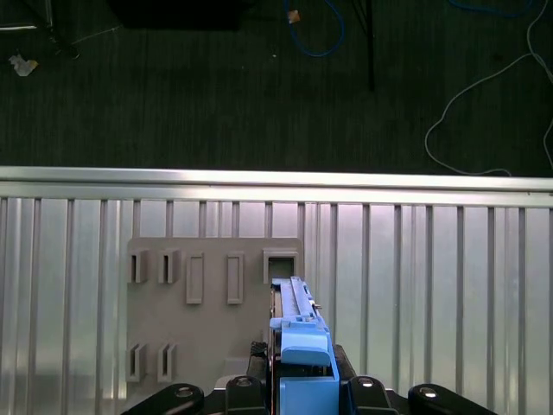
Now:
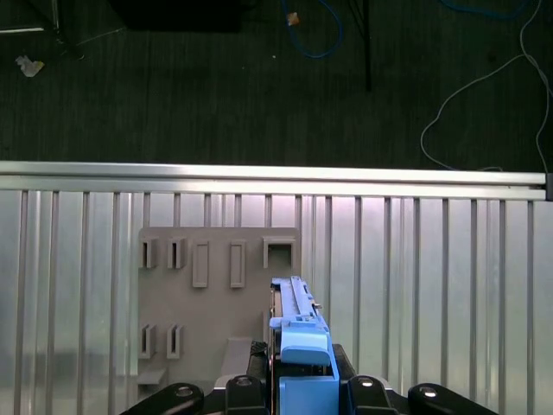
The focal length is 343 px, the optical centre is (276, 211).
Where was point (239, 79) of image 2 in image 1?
[239, 79]
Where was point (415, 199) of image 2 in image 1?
[427, 206]
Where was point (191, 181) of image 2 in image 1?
[185, 187]
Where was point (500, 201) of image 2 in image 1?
[519, 208]
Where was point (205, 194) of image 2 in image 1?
[200, 202]
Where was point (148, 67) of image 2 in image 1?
[144, 67]
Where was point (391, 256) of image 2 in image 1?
[402, 268]
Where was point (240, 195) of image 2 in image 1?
[238, 203]
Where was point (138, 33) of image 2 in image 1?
[135, 31]
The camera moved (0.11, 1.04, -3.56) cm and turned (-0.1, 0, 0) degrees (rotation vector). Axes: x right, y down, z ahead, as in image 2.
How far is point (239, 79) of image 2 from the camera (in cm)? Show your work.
In image 1: (239, 79)
Lens distortion: small
Without the rotation = (239, 79) rotated by (0.1, 0, 0) degrees = (239, 78)
Parallax in y = 78 − 79 = -1 px, too small to triangulate
Depth ≈ 128.4 cm
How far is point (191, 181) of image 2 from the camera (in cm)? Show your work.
In image 1: (185, 187)
Lens distortion: small
Without the rotation = (185, 187) rotated by (0.1, 0, 0) degrees = (185, 186)
Parallax in x = 185 − 191 = -6 px, too small to triangulate
Depth ≈ 44.8 cm
